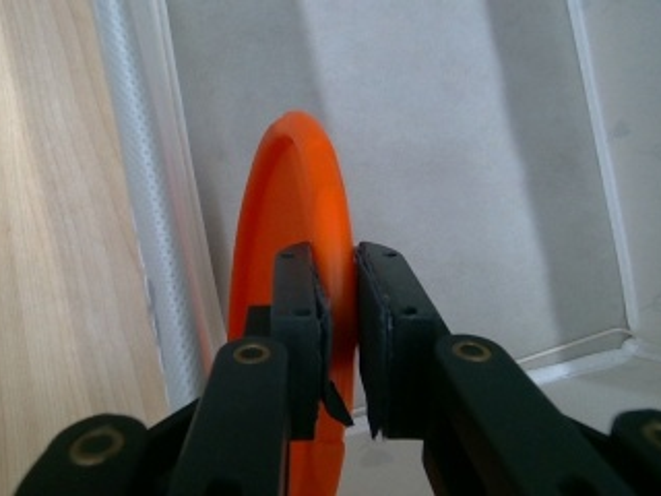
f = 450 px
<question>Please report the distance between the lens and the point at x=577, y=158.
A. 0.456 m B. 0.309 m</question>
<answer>B</answer>
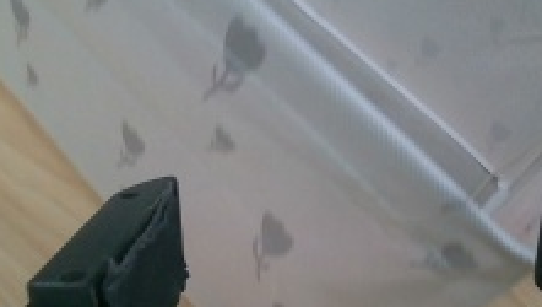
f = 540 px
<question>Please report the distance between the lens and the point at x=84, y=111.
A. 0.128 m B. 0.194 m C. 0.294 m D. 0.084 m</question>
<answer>C</answer>
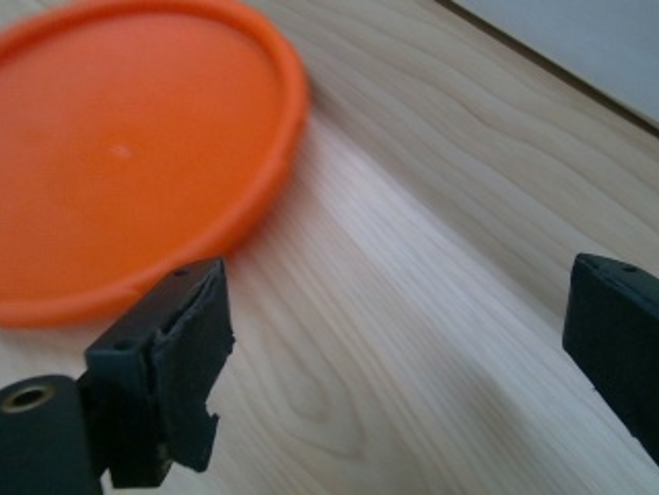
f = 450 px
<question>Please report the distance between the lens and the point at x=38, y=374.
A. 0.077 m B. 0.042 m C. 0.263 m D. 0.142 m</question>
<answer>D</answer>
